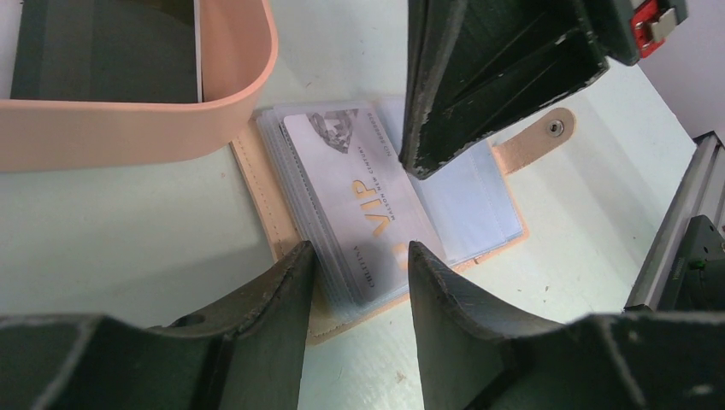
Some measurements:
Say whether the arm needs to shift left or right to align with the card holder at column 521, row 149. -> right
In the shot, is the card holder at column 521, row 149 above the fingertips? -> yes
